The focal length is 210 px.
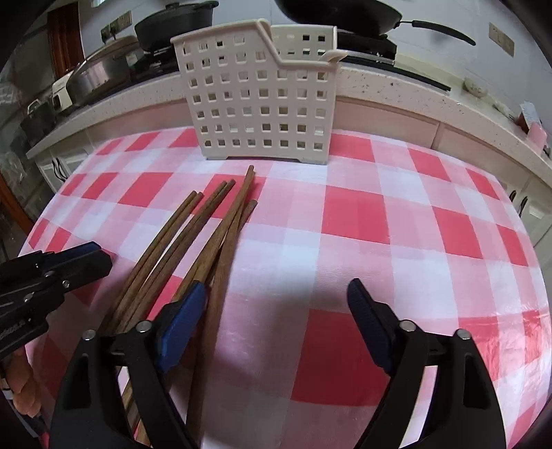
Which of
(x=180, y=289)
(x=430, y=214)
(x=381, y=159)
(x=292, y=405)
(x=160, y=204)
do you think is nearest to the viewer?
(x=292, y=405)

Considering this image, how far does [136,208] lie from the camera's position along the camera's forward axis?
7.36 inches

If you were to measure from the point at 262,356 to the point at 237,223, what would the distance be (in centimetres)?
9.7

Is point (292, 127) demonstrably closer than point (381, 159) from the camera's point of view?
Yes

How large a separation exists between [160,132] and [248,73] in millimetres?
249

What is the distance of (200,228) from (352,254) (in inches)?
4.67

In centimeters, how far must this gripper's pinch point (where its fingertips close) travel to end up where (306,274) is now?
2.1

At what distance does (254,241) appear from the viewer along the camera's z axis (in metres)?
0.156

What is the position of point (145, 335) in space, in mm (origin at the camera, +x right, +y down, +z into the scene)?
(-52, 42, 64)

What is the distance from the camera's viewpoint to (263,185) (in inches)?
7.69

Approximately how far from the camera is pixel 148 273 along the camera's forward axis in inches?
5.50

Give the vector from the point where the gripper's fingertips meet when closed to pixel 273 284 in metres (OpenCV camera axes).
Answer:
(-0.004, 0.000, 0.004)

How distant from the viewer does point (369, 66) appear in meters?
0.220

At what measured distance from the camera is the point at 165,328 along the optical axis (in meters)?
0.072

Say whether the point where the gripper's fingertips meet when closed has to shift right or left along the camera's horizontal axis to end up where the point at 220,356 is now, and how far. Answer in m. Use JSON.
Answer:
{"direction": "left", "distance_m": 0.034}

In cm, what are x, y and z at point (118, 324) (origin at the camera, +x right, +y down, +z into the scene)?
(-11.6, 7.0, 11.1)

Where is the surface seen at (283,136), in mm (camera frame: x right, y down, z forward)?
(6, -89, 195)

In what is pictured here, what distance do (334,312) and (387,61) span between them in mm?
467

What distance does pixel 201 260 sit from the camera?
0.142m

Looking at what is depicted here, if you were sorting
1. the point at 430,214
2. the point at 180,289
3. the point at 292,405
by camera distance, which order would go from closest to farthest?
the point at 292,405, the point at 180,289, the point at 430,214

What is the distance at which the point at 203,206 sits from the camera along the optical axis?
177 mm

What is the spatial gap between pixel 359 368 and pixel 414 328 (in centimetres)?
5.0

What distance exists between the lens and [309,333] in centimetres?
11.2

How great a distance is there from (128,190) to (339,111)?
28.7 centimetres

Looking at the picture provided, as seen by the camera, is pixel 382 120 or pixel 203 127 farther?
pixel 382 120

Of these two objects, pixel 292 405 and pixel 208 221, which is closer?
pixel 292 405

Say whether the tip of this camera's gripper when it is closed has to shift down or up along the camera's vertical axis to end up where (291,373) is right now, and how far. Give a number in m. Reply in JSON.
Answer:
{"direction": "down", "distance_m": 0.043}
